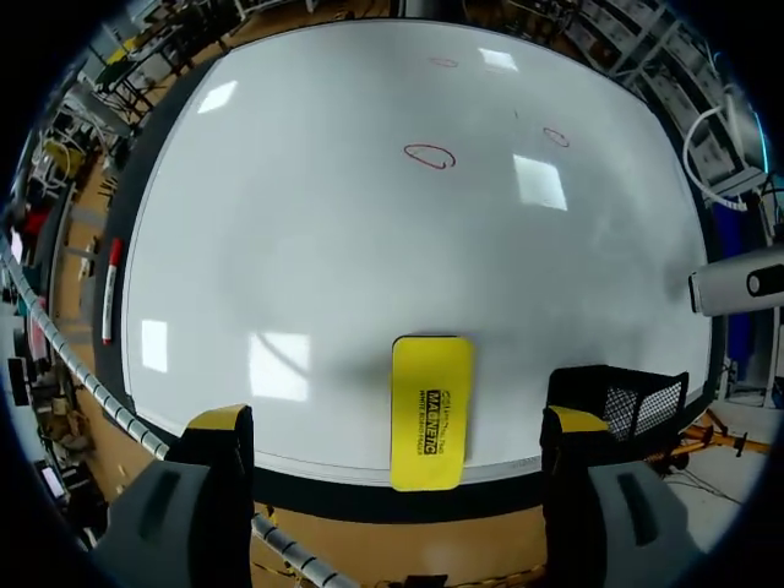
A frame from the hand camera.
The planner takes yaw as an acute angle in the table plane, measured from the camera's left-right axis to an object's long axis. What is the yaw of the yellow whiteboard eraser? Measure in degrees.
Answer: 89
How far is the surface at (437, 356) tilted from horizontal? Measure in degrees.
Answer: 2
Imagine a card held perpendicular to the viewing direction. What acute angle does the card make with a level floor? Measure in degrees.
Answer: 7
